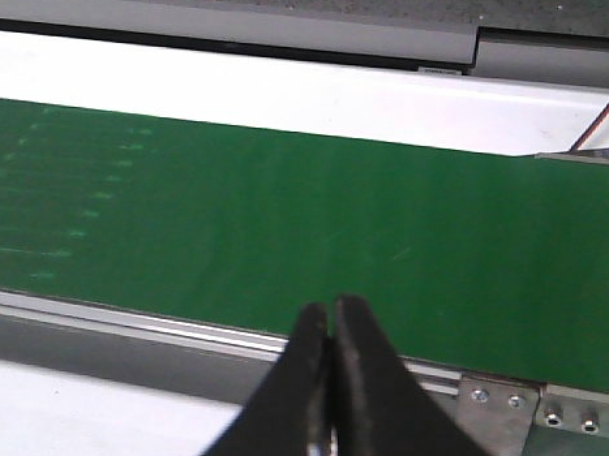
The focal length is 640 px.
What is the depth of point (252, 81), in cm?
57.4
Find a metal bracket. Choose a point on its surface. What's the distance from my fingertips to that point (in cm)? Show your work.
Where the fingertips would meet: at (343, 351), depth ≈ 11.7 cm
Metal bracket: at (494, 411), depth ≈ 29.2 cm
Ahead = object depth - fingertip depth = 29.2 - 11.7 = 17.5 cm
Right of the fingertips ≈ 7.3 cm
Down from the fingertips ≈ 7.5 cm
Total distance = √(ahead² + right² + down²) = √(17.5² + 7.3² + 7.5²) = 20.4 cm
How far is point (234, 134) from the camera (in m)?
0.41
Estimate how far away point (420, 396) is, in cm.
8.1
